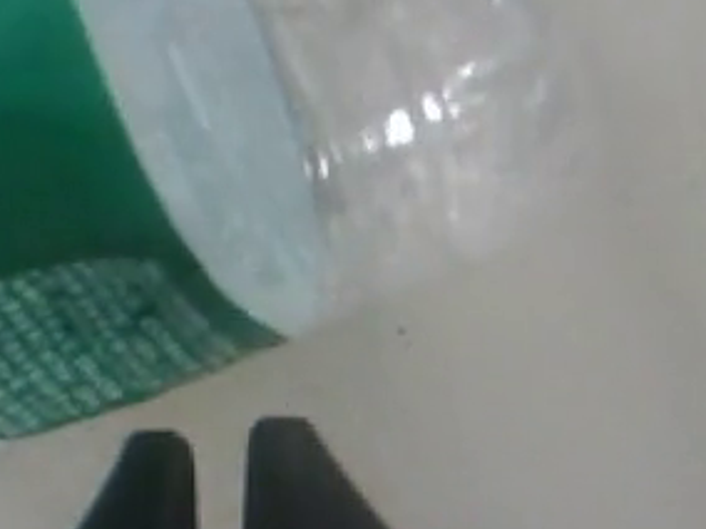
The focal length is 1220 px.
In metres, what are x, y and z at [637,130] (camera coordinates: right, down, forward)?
(0.036, -0.017, 0.163)

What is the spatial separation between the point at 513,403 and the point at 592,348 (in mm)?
13

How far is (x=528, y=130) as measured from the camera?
0.524ft

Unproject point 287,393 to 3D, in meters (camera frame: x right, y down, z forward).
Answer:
(-0.010, 0.019, 0.178)

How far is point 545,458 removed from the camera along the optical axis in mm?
177

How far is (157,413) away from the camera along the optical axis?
18.1 cm

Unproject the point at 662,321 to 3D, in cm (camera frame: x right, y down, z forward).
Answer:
(4.1, 0.8, 17.0)

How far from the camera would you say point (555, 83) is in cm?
16.1

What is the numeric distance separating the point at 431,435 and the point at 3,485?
67 millimetres

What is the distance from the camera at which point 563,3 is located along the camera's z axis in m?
0.158

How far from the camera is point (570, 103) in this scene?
16.2 centimetres

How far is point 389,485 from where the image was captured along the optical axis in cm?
18.1

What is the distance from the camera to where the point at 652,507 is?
0.178m

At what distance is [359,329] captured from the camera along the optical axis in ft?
0.571
